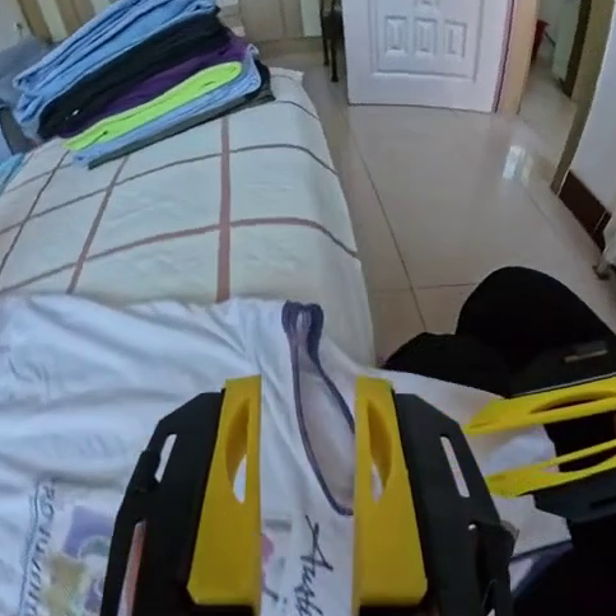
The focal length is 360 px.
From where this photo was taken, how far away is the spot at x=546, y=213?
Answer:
That's 66.1in.
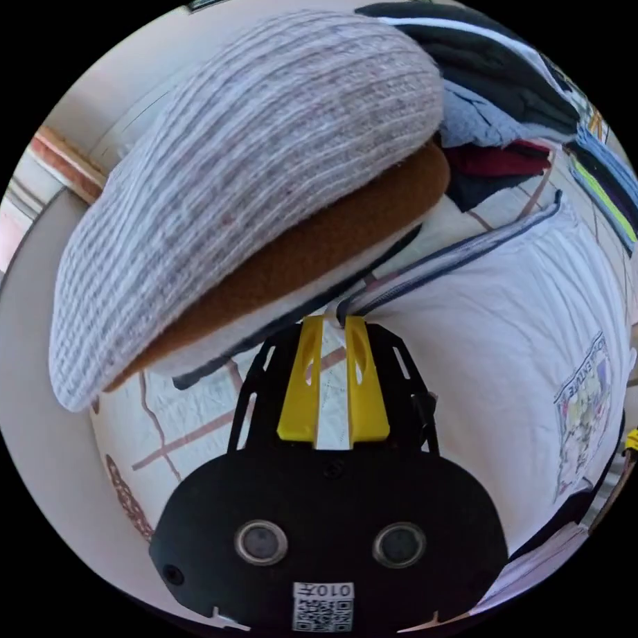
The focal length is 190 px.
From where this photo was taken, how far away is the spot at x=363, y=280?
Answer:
That's 11.2in.
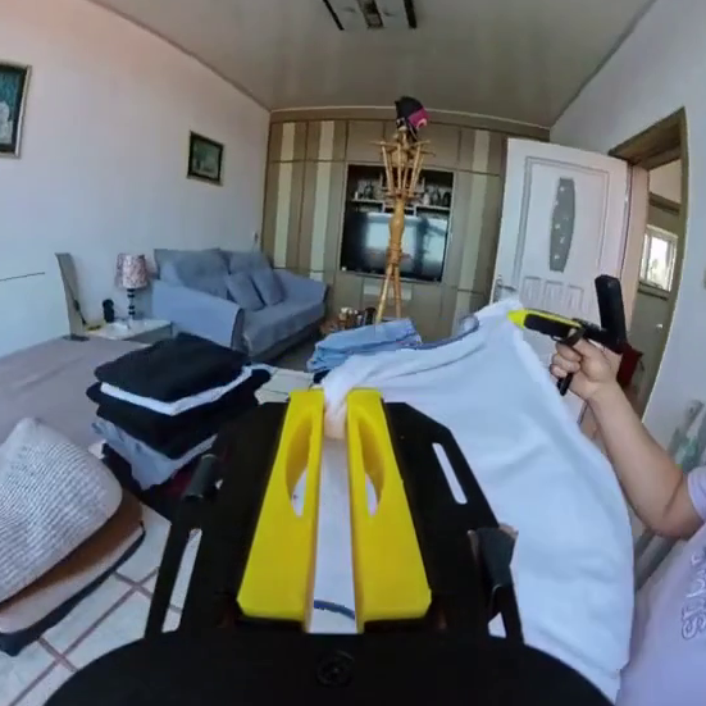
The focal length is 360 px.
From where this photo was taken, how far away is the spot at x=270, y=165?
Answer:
That's 193.2in.
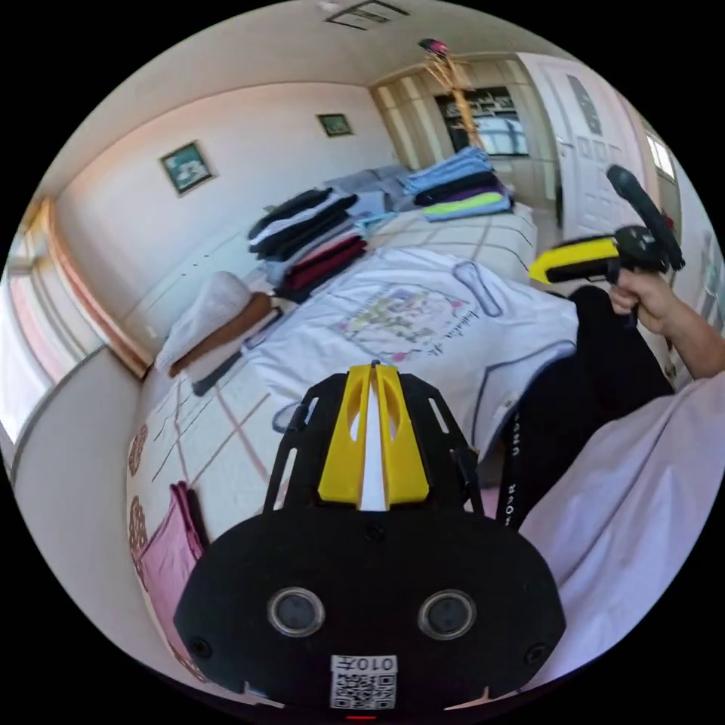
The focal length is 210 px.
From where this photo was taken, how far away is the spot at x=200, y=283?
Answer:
That's 76.2in.
